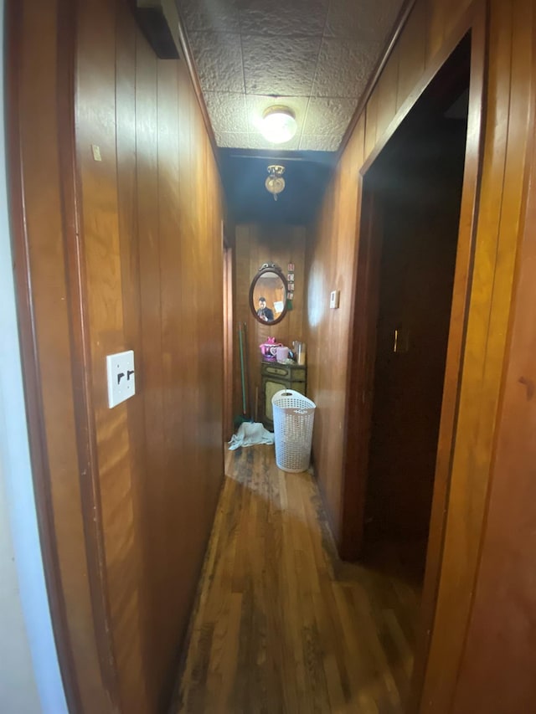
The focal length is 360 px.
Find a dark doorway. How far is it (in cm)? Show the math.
Pixel: (408, 315)
Edges: (370, 554), (466, 39)
Apparent size = √((466 − 370)² + (554 − 39)²) = 524 px
Real size ≈ 224.9 cm
Distance from the camera = focal length × real size / apparent size = 360 × 224.9 / 524 = 154.5 cm
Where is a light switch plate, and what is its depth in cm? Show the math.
Pixel: (121, 377)
Edges: (118, 403), (122, 352)
Apparent size = √((122 − 118)² + (403 − 352)²) = 51 px
Real size ≈ 11.6 cm
Distance from the camera = focal length × real size / apparent size = 360 × 11.6 / 51 = 81.9 cm
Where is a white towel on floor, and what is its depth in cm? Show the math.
Pixel: (250, 435)
Edges: (229, 442), (270, 432)
Apparent size = √((270 − 229)² + (442 − 432)²) = 42 px
Real size ≈ 33.7 cm
Distance from the camera = focal length × real size / apparent size = 360 × 33.7 / 42 = 288.9 cm
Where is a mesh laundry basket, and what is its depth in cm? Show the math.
Pixel: (292, 429)
Edges: (291, 389), (294, 473)
Apparent size = √((294 − 291)² + (473 − 389)²) = 84 px
Real size ≈ 53.4 cm
Distance from the camera = focal length × real size / apparent size = 360 × 53.4 / 84 = 228.9 cm
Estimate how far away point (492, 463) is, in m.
0.750
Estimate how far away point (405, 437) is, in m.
1.646
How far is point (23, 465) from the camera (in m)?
0.719
